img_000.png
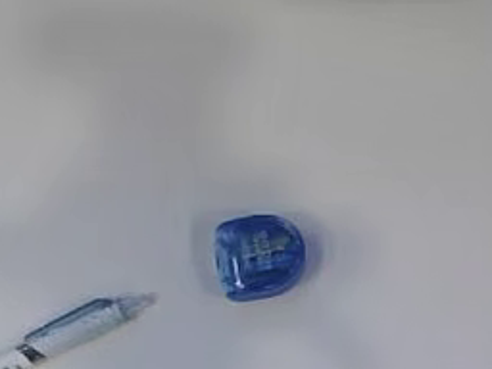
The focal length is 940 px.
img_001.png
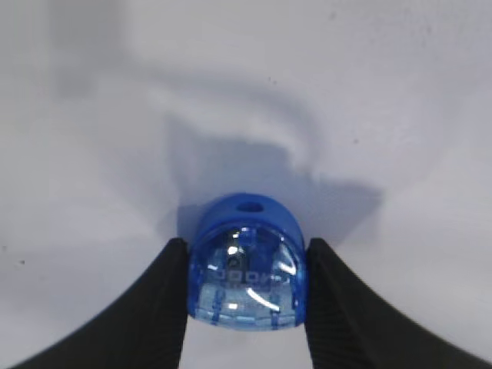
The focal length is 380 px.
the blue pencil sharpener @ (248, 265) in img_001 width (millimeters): 32
